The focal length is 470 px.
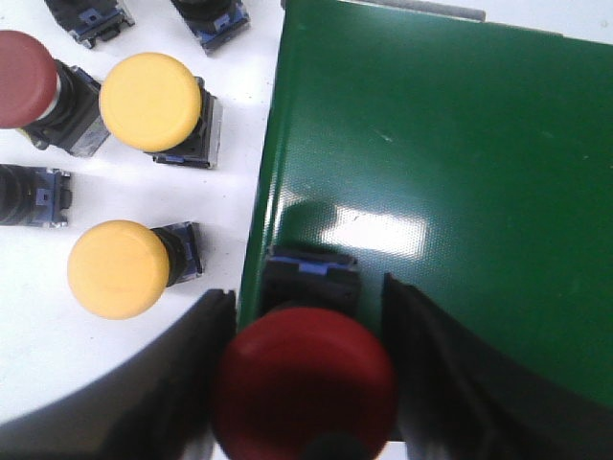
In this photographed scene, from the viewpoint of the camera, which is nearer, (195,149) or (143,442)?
(143,442)

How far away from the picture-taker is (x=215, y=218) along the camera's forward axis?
25.3 centimetres

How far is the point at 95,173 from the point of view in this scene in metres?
0.253

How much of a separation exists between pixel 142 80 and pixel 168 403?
137 millimetres

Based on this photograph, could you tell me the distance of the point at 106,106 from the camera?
0.591ft

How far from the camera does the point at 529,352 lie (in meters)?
0.184

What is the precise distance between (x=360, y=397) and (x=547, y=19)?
9.53 inches

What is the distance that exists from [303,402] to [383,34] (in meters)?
0.145

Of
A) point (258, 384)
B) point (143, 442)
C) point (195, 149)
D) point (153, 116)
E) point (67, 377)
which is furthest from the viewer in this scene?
point (67, 377)

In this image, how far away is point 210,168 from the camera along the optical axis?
24.6 cm

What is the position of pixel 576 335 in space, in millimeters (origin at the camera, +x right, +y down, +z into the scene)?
(104, 49, 184)

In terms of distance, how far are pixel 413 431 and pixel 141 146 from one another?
138 mm

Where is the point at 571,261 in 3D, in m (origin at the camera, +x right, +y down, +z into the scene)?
(0.103, 0.020, 0.185)

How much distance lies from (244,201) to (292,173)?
0.245 feet

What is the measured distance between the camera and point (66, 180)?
249 mm

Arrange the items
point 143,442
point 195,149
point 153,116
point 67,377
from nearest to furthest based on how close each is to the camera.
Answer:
point 143,442 < point 153,116 < point 195,149 < point 67,377

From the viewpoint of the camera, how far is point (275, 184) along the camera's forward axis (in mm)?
185

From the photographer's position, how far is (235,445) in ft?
0.306

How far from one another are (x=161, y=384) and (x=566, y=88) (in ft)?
0.601

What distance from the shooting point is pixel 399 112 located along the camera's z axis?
0.609 feet

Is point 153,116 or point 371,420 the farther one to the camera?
point 153,116

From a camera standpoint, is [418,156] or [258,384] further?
[418,156]

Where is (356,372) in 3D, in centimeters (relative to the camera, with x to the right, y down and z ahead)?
(1.0, 3.2, 9.3)
